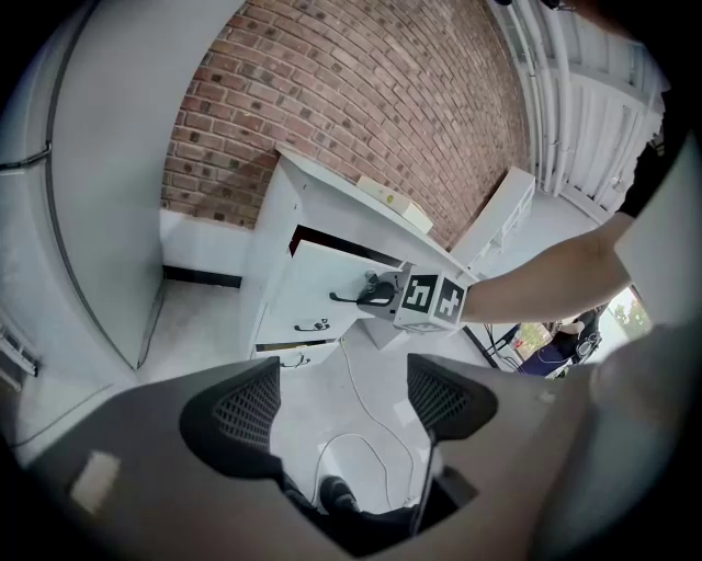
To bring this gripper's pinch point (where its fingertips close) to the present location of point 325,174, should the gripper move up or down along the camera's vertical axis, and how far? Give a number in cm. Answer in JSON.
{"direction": "up", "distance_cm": 16.5}

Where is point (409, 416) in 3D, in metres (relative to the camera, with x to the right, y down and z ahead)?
(0.354, 0.793, 0.738)

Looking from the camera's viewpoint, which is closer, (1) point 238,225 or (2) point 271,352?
(2) point 271,352

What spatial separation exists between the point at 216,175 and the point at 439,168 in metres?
1.238

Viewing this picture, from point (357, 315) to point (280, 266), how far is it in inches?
12.92

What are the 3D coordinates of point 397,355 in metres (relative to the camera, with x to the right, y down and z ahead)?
(0.366, 0.571, 1.106)

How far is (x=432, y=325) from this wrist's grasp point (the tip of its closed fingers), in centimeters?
13.4

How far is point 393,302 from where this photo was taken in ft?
0.918

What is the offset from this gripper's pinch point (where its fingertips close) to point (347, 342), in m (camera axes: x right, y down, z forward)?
(-0.007, 0.350, 0.868)

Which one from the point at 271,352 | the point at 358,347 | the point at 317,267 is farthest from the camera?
the point at 358,347

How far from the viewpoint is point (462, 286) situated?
207 millimetres

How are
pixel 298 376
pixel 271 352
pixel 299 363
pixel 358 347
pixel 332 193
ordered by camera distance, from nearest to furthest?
pixel 332 193
pixel 271 352
pixel 299 363
pixel 298 376
pixel 358 347

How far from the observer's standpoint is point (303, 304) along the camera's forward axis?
38.5 centimetres

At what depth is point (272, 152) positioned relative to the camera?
53.9 centimetres

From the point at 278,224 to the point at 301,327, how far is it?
29.1 centimetres

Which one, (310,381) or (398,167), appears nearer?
(310,381)

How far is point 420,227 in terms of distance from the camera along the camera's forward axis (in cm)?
65.5

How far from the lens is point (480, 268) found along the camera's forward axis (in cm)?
185.2

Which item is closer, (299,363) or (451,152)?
(299,363)

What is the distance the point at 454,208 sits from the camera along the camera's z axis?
1.250 meters

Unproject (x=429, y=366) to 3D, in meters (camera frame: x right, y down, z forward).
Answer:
(0.040, 0.043, 0.069)

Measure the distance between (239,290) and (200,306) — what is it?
0.764 feet

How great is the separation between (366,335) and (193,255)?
1128mm

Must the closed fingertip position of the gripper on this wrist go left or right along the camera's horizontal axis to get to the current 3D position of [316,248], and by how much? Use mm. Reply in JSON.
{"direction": "left", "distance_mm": 61}

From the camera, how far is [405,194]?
3.113 ft

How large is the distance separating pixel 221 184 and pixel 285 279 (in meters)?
0.594

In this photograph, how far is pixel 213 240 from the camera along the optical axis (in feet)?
2.082
